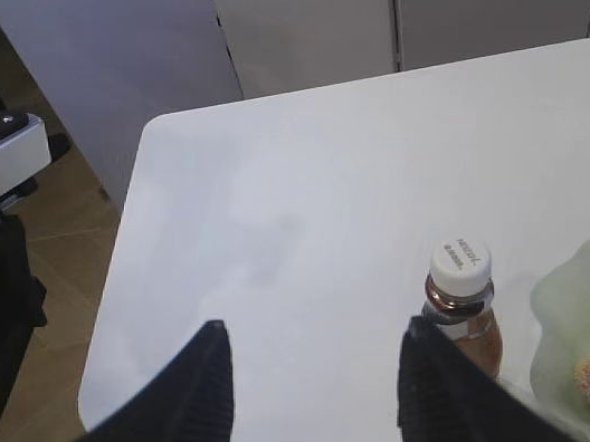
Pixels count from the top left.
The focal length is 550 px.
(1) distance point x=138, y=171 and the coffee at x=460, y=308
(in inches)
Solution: About 19.8 inches.
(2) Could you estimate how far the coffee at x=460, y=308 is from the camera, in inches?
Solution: About 11.9 inches.
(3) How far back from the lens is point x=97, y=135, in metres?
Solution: About 1.238 metres.
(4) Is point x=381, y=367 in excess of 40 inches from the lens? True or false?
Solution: False.
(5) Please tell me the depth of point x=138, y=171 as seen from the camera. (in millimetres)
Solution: About 698 millimetres.
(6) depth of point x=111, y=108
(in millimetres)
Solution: About 1182 millimetres.
